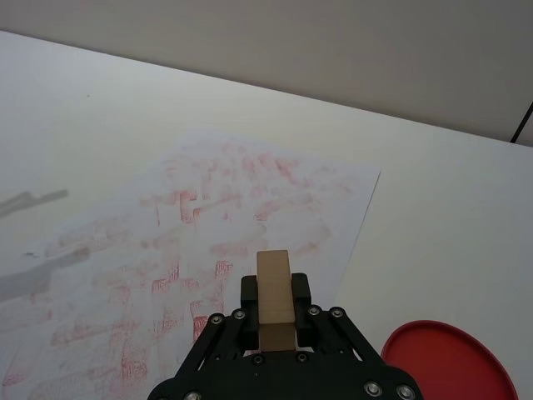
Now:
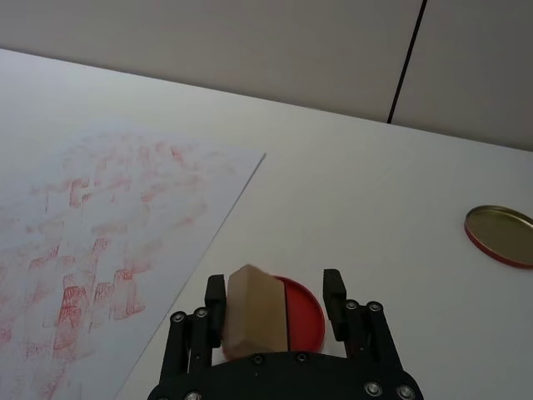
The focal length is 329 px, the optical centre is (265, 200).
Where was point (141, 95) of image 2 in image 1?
[234, 102]
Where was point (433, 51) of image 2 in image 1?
out of view
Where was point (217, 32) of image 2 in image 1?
[321, 38]
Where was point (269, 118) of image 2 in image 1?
[374, 132]
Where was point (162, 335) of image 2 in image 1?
hidden
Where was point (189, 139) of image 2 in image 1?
[293, 152]
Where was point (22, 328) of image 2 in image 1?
[156, 362]
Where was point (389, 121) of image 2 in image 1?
[514, 139]
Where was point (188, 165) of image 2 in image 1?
[298, 181]
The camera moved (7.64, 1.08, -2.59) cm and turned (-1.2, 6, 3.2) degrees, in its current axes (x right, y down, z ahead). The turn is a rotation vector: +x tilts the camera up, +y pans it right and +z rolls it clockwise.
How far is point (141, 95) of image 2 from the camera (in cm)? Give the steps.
Same point in image 1: (234, 102)
Lens distortion: small
Without the rotation = (234, 102) rotated by (1.2, -6, -3.2) degrees = (193, 96)
Disparity in x = 193 - 141 = 52 px
Pixels from centre = 193 - 265 = -72 px
Depth = (focal length · move right - pixels from centre · move ahead) / disparity = (329 · 7.64 - (-72) · (-2.59)) / 52 = (2513.56 - 186.48) / 52 = 2327.08 / 52 = 44.8 cm
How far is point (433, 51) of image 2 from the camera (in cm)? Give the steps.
Same point in image 1: out of view, so can't triangulate
Estimated depth ≈ 35.5 cm
